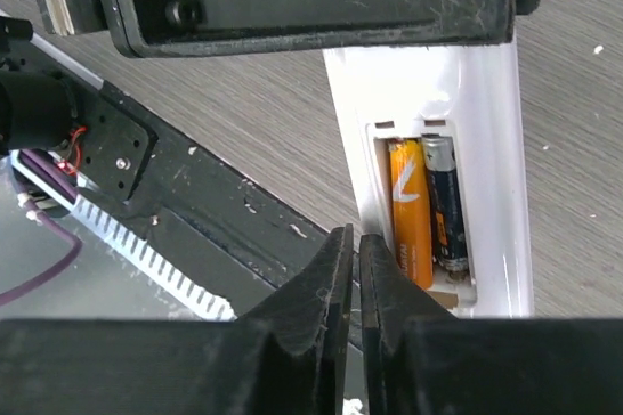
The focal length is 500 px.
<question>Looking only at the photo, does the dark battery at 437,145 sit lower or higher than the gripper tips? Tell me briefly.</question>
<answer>The dark battery at 437,145 is higher in the photo.</answer>
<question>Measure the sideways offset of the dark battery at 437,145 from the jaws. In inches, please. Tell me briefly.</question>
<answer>0.8 inches to the right, approximately.</answer>
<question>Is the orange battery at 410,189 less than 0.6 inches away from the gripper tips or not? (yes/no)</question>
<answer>no</answer>
